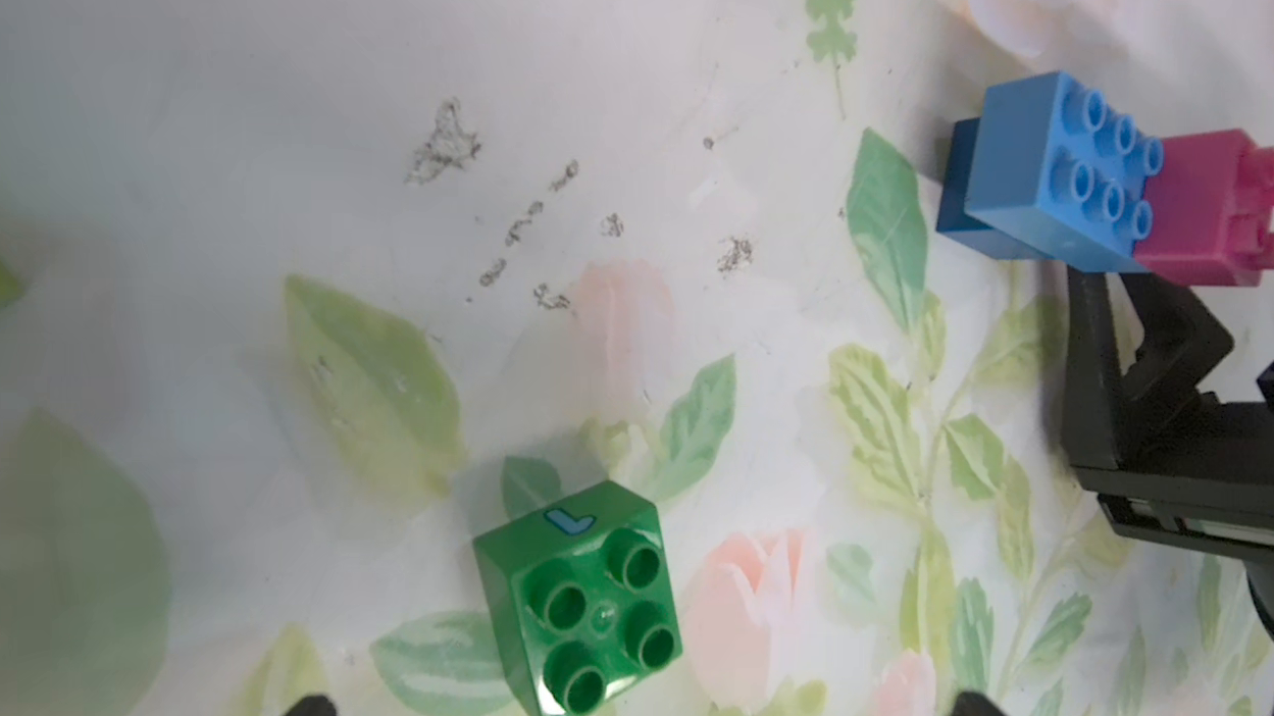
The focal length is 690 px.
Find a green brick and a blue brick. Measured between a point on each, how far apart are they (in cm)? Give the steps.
Green brick: at (578, 591), depth: about 12.3 cm
Blue brick: at (1061, 161), depth: about 17.2 cm
Offset across the image: about 14.4 cm
Depth offset = 17.2 - 12.3 = 4.9 cm
Distance = sqrt(offset across the image^2 + depth offset^2) = sqrt(14.4^2 + 4.9^2) = 15.2 cm
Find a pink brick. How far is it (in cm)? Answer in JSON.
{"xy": [1224, 183], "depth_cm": 17.9}
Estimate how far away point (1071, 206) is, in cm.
17.6
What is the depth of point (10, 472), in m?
0.098
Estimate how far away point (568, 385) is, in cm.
14.4
